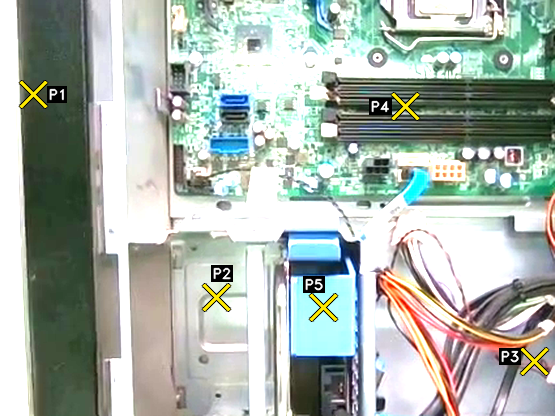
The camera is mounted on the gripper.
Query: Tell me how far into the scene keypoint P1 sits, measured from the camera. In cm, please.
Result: 15.5
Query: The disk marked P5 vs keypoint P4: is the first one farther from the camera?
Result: no
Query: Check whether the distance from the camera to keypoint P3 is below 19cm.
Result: no
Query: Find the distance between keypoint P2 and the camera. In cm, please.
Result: 32.4
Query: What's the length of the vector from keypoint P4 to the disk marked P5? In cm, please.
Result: 17.6
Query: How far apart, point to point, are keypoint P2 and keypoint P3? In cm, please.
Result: 20.9
